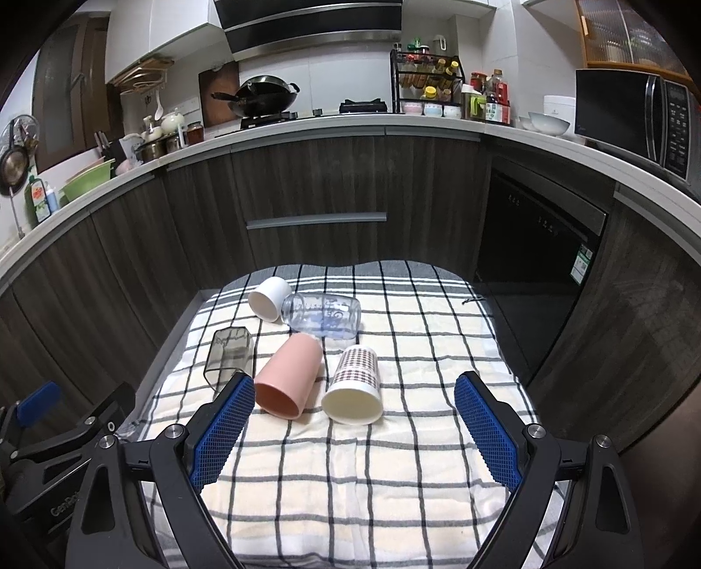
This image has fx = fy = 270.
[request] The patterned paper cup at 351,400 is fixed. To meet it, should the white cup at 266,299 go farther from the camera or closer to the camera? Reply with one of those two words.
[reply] closer
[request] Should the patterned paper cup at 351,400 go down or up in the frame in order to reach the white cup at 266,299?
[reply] up
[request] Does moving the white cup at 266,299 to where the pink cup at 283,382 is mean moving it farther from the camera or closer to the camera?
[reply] closer
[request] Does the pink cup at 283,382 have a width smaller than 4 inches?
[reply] yep
